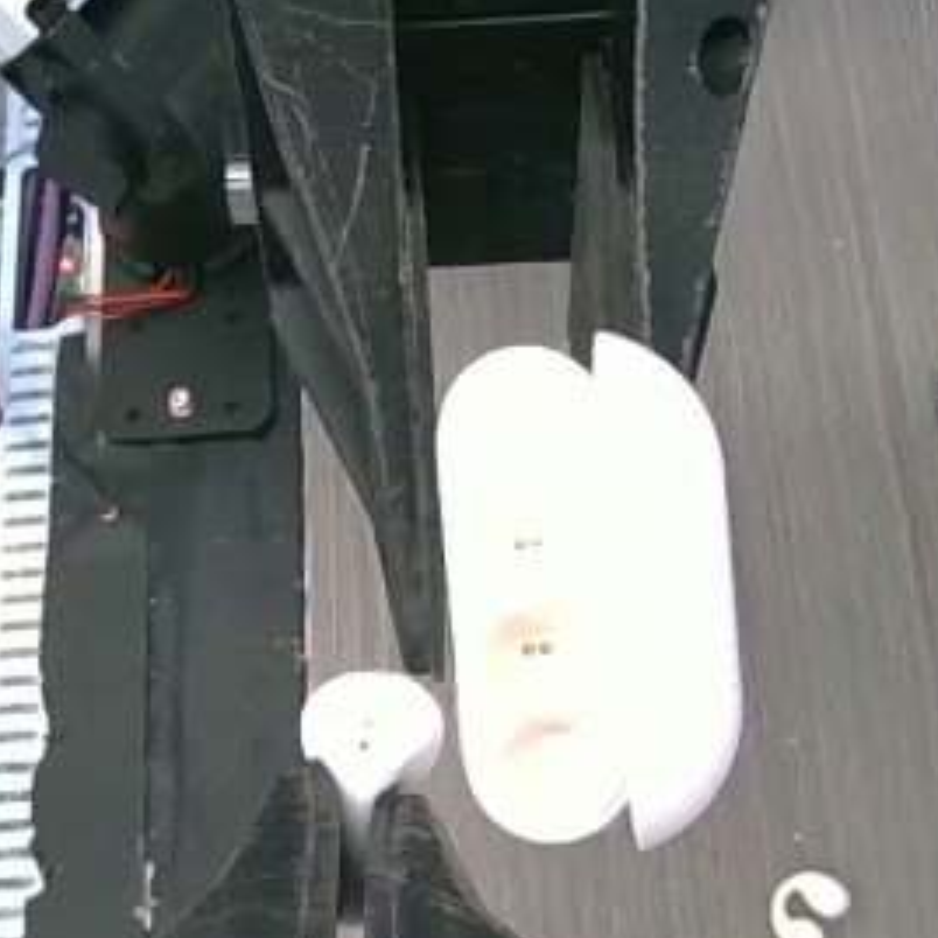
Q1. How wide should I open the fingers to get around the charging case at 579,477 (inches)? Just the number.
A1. 1.4

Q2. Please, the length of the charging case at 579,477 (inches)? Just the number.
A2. 2.4

